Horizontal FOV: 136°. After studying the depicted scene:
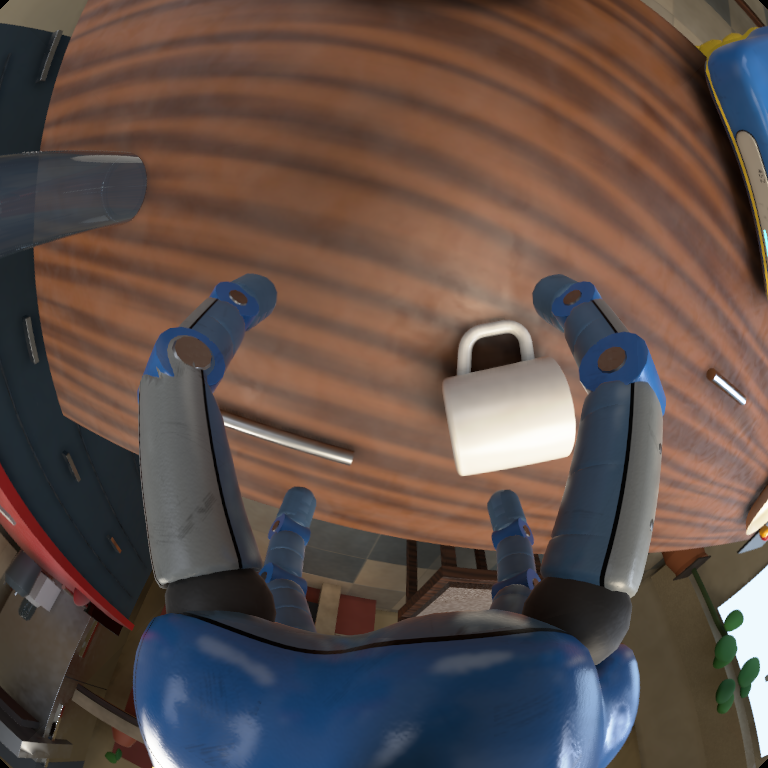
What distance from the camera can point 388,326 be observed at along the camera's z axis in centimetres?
25.8

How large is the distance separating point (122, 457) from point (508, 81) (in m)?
1.673

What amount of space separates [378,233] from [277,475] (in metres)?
0.281

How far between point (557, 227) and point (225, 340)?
24.6 centimetres

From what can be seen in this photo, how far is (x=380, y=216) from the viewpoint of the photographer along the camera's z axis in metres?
0.215

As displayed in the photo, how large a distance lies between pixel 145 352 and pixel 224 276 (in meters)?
0.139

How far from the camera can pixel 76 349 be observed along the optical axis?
11.14 inches

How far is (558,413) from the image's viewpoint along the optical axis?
0.654 ft

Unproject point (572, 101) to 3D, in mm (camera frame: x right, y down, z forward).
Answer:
(146, -219, 151)

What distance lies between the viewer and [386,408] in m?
0.297

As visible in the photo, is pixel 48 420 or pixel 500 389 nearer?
pixel 500 389

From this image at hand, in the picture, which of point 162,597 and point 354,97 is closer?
point 354,97

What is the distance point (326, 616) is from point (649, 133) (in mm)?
2574

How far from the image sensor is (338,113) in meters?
0.175

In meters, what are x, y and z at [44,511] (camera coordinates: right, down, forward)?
(-1.155, 0.434, 0.595)

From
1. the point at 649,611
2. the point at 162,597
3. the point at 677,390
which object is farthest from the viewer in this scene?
the point at 649,611

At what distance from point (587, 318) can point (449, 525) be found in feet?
1.214

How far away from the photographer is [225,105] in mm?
167

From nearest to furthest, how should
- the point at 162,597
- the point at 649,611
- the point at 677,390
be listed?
the point at 677,390 → the point at 162,597 → the point at 649,611

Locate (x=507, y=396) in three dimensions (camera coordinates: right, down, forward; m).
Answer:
(0.085, 0.009, 0.212)

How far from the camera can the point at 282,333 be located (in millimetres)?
265

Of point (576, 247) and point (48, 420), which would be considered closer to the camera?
point (576, 247)

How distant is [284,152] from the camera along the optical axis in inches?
7.51
